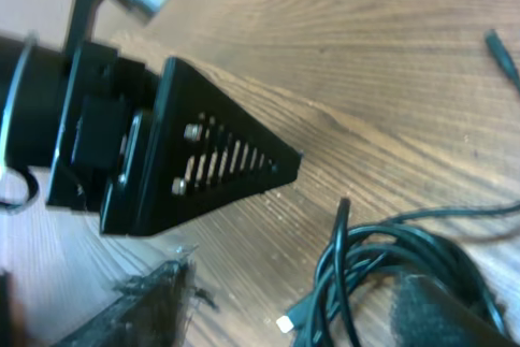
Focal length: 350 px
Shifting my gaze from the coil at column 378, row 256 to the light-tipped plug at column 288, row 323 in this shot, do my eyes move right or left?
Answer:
left
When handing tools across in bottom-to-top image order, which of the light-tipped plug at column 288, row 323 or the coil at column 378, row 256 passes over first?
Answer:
the light-tipped plug
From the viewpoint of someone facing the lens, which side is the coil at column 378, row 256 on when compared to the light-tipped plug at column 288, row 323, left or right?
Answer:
left
